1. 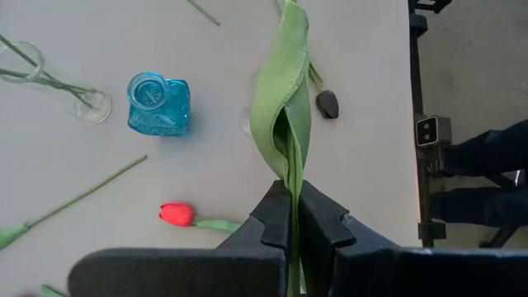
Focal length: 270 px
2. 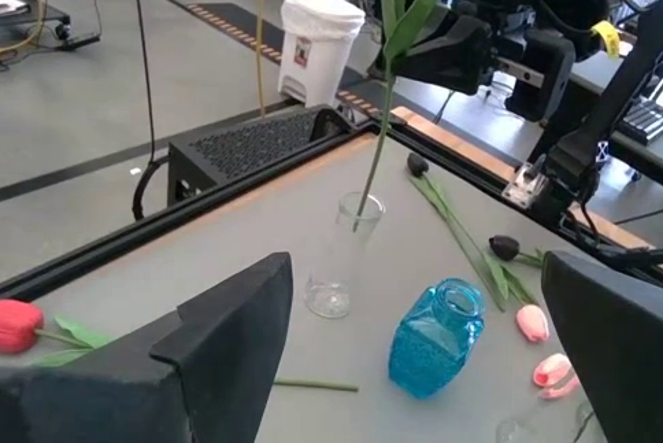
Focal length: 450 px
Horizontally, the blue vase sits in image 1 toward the left.
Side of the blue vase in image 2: right.
